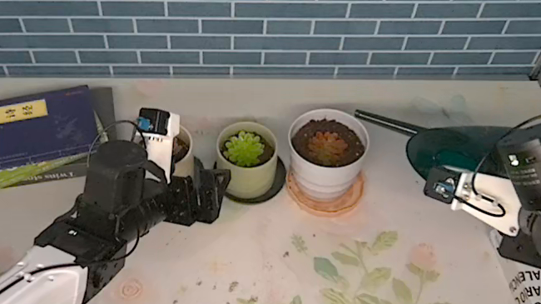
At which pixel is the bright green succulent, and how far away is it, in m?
(245, 147), 1.007 m
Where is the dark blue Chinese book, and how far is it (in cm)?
(23, 130), 105.0 cm
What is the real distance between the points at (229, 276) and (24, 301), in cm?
47.3
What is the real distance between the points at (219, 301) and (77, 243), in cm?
36.6
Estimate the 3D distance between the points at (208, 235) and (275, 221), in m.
0.116
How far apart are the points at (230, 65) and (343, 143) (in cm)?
35.2
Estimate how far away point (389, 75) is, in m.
1.290
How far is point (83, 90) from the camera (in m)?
1.088
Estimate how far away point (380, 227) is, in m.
1.016
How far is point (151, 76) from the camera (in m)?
1.276
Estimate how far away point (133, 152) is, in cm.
67.8
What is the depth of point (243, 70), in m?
1.260
